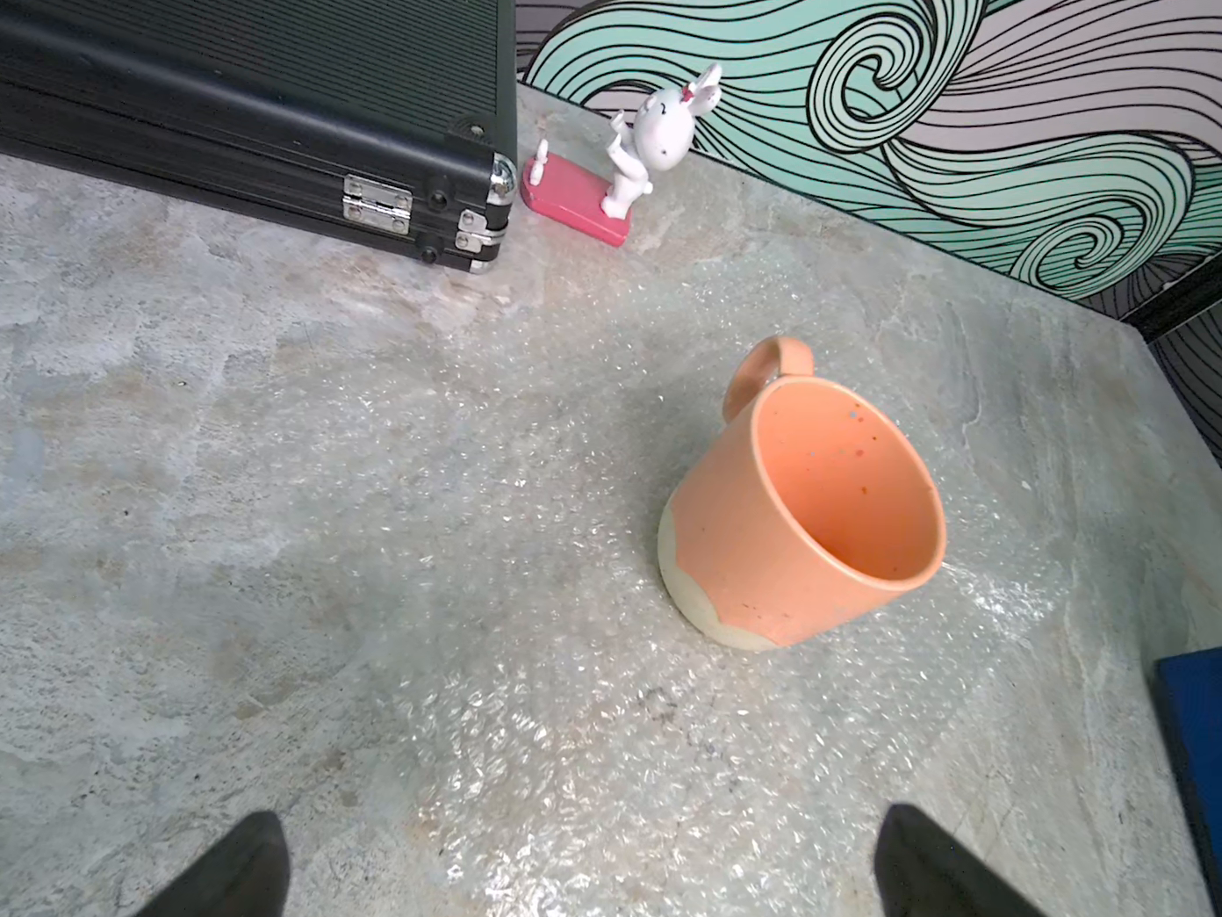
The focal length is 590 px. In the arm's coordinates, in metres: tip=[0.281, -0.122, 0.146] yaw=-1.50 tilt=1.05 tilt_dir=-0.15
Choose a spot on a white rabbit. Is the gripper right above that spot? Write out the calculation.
White rabbit: at (659, 126)
Going straight down, the gripper lands at: (439, 849)
Error right in the image ≈ 0.071 m
Error up in the image ≈ 0.331 m
Image right, in the arm's axes = (cos(yaw), sin(yaw)) = (cos(-1.50), sin(-1.50)) = (0.071, -0.997)
Image up, in the arm's axes = (-sin(yaw), cos(yaw)) = (0.997, 0.071)
Move = error right · image right + error up · image up = 0.071 · (0.071, -0.997) + 0.331 · (0.997, 0.071) = (0.335, -0.047) m
Goal = tip + move = (0.281, -0.122) + (0.335, -0.047) = (0.616, -0.169) m
Distance to move = √(0.335² + (-0.047)²) = 0.338 m
Lined up (within 0.02 m)? 0.338 ≥ 0.02, so no
